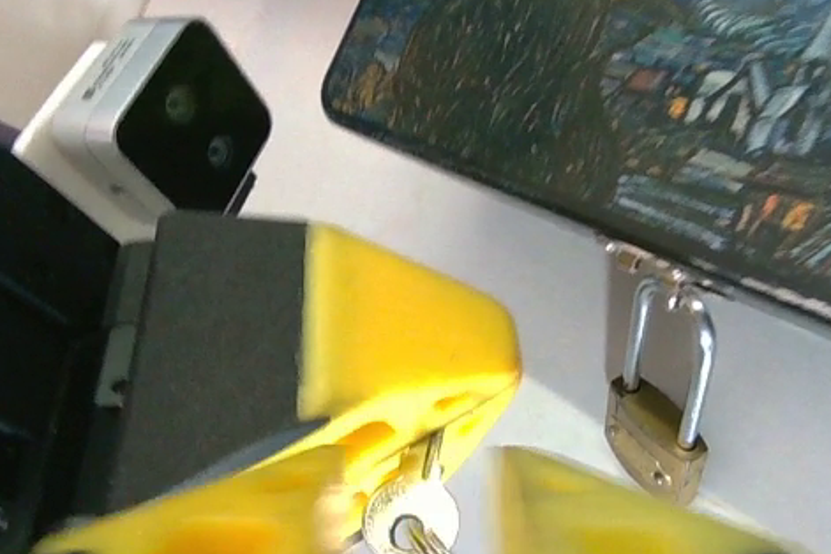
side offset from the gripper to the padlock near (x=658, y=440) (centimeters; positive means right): +6.1
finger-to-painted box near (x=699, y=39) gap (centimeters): 9.7
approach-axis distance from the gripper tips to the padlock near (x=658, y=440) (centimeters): 6.6
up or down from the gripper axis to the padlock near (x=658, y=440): down
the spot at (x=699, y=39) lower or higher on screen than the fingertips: higher
